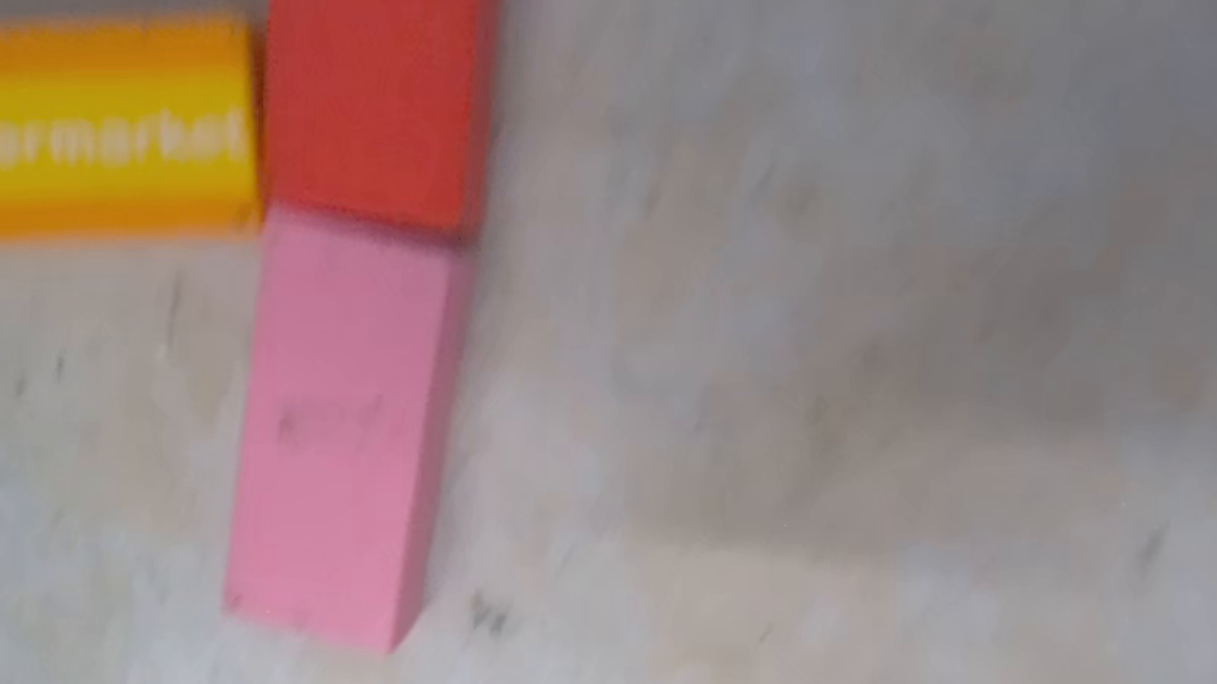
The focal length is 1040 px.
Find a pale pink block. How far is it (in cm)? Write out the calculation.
Location: (358, 331)
Edge pixels: (310, 633), (371, 226)
Span in pixels = sqrt((371 - 310)^2 + (633 - 226)^2) = 412 px
Real span ≈ 5.9 cm
Depth = focal length * real span / span in pixels = 1040 * 5.9 / 412 = 14.9 cm
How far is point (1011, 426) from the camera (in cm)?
16.3
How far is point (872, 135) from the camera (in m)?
0.155
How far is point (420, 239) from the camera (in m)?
0.150
